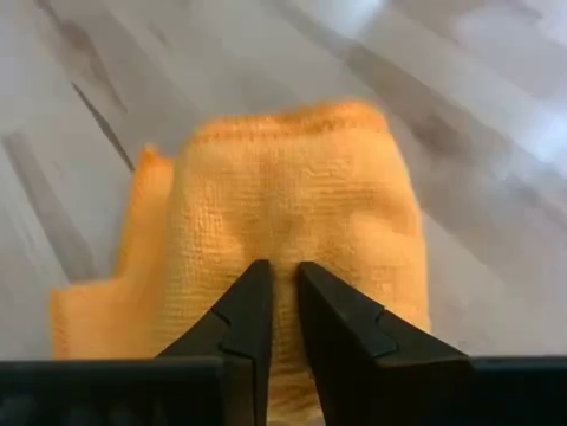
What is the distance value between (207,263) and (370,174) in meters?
0.05

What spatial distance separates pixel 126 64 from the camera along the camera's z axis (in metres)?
0.20

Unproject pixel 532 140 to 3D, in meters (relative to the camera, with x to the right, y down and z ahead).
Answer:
(0.112, -0.033, 0.179)

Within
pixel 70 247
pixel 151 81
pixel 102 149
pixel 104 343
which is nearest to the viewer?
pixel 104 343

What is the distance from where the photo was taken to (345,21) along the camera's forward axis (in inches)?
8.64

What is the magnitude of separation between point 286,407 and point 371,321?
46 millimetres

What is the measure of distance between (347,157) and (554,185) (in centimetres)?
10.8

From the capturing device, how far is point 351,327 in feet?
0.22

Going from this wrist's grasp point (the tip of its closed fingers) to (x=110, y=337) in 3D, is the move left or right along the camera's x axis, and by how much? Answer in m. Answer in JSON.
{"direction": "left", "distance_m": 0.063}

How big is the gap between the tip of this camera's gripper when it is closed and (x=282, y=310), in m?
0.01

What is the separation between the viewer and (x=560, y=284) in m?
0.15

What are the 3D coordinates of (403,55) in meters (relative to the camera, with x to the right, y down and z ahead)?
(0.063, -0.083, 0.206)

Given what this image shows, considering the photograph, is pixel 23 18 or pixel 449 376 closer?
pixel 449 376

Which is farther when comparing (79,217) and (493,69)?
(493,69)

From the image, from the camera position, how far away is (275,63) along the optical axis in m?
0.20

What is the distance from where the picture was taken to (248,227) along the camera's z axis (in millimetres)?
113

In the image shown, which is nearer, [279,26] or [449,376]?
[449,376]

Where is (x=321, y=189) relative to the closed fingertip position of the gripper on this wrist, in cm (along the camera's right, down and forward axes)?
(0.8, -2.5, 0.3)

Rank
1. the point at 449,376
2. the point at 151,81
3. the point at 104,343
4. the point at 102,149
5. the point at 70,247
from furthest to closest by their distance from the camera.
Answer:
1. the point at 151,81
2. the point at 102,149
3. the point at 70,247
4. the point at 104,343
5. the point at 449,376

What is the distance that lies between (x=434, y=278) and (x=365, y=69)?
0.11 m

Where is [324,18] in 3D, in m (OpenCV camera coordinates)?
(0.023, -0.111, 0.221)

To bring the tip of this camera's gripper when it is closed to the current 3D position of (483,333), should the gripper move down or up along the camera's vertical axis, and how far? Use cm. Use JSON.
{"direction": "down", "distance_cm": 2.3}

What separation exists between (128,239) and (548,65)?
22.0cm

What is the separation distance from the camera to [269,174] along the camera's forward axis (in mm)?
117

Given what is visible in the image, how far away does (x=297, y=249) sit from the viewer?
10.8 centimetres

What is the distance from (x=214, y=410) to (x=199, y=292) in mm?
74

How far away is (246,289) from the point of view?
0.08 m
